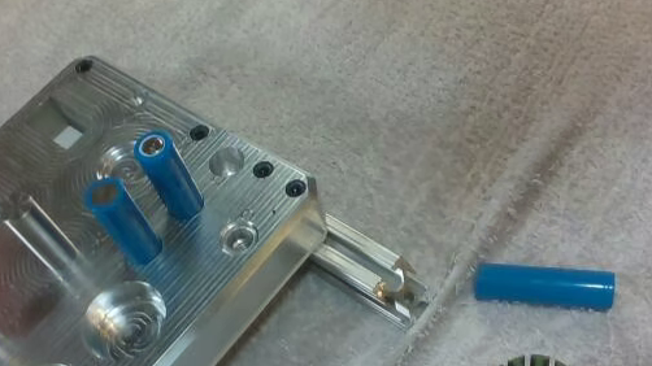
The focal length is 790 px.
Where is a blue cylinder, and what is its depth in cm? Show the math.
Location: (157, 155)
Endpoints: (153, 183), (185, 167)
Size in pixels = √((185 − 153)² + (183 − 167)²) = 36 px
Actual size ≈ 1.7 cm
Distance = focal length × actual size ÷ size in pixels = 790 × 1.7 ÷ 36 = 37.3 cm
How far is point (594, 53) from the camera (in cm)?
46.6
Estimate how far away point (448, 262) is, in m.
0.42
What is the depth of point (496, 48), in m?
0.48
